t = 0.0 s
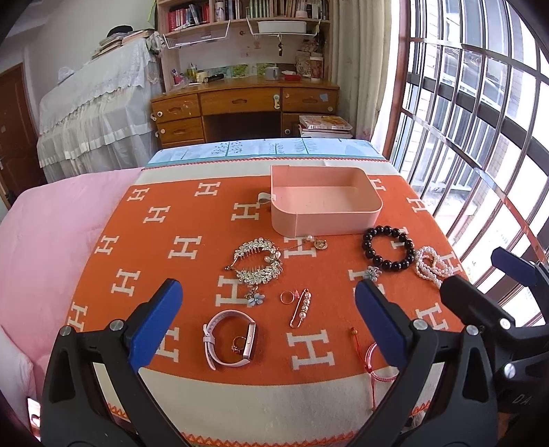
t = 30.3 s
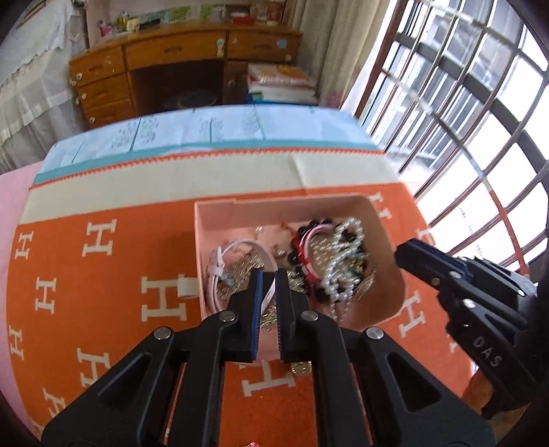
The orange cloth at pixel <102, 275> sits 15.9 cm from the camera.
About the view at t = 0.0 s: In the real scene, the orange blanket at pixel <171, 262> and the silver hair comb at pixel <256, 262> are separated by 12.6 cm, point to point.
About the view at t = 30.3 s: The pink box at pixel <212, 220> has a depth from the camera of 18.9 cm.
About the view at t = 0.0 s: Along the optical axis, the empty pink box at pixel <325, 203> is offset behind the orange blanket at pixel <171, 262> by 8.5 cm.
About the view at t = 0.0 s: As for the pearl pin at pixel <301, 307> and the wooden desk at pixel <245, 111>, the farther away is the wooden desk.
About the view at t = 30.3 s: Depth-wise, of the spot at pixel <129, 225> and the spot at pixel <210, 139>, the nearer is the spot at pixel <129, 225>.
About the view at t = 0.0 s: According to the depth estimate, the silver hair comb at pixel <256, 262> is 28.4 cm from the camera.
